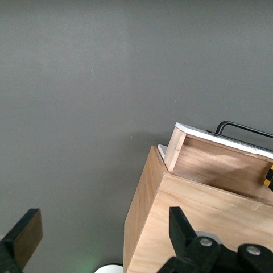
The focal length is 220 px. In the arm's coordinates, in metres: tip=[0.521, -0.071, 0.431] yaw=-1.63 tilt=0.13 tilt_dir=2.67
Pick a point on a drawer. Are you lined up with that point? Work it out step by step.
Drawer: pixel (221, 161)
Where the gripper would land: (124, 129)
Gap right in the picture ~ 0.206 m
Gap up in the picture ~ -0.052 m
Picture right, in the arm's axes = (cos(yaw), sin(yaw)) = (cos(-1.63), sin(-1.63)) = (-0.059, -0.998)
Picture up, in the arm's axes = (-sin(yaw), cos(yaw)) = (0.998, -0.059)
Move = gap right * picture right + gap up * picture up = 0.206 * (-0.059, -0.998) + (-0.052) * (0.998, -0.059) = (-0.064, -0.203) m
Goal = tip + move = (0.521, -0.071) + (-0.064, -0.203) = (0.457, -0.274) m
Length of the move = sqrt((-0.064)**2 + (-0.203)**2) = 0.213 m
Lined up (within 0.02 m)? 0.213 >= 0.02, so no
